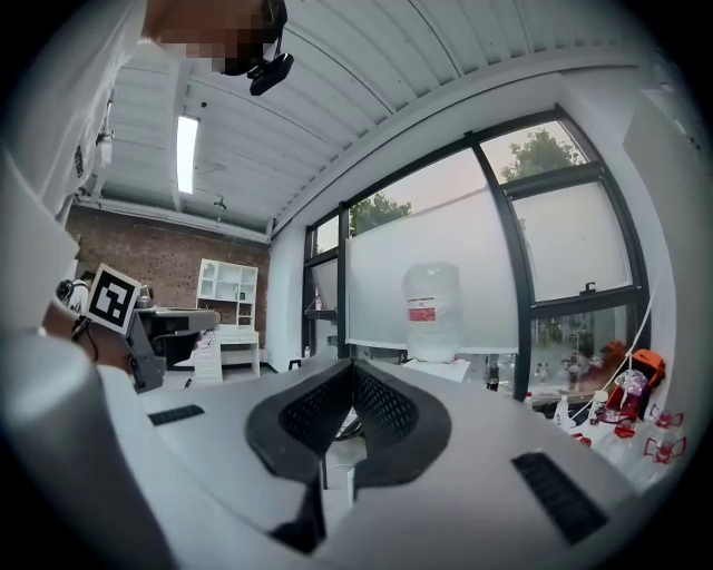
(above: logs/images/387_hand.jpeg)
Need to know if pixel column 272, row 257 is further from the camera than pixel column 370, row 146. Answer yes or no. Yes
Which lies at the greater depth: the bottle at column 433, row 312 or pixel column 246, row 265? Pixel column 246, row 265
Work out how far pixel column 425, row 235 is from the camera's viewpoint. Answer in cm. About 136 centimetres
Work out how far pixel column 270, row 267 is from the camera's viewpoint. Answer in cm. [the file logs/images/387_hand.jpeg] About 317 centimetres
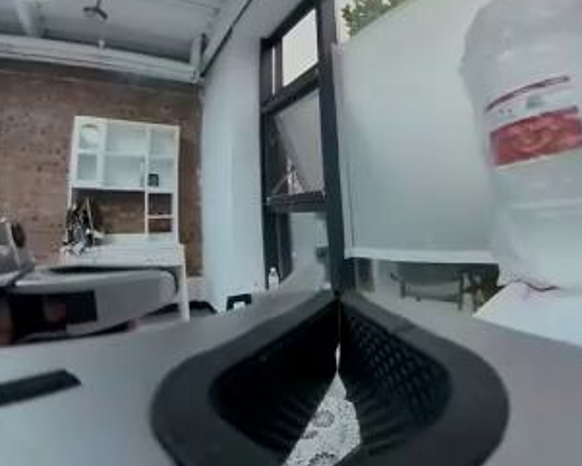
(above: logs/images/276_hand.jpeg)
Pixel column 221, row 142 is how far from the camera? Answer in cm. About 243 centimetres
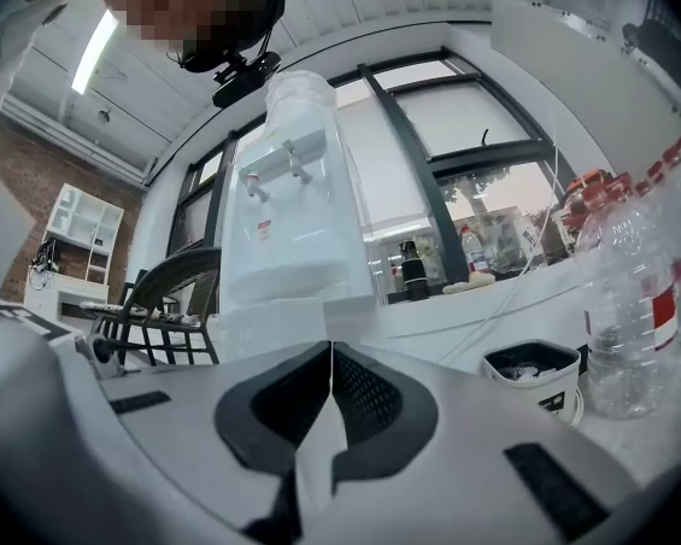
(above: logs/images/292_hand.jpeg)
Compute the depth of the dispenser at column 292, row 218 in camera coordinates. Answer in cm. About 33 centimetres
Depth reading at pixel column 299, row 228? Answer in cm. About 32 centimetres
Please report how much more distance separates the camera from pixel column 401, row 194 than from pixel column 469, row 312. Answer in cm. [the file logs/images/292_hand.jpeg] About 46 centimetres
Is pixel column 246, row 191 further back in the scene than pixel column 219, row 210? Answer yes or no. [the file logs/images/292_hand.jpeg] No
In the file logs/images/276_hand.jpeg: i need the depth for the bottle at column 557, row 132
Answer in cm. About 25 centimetres
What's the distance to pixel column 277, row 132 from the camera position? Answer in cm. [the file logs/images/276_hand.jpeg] About 229 centimetres
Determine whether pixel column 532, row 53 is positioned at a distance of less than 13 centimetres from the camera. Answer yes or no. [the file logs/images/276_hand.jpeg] No
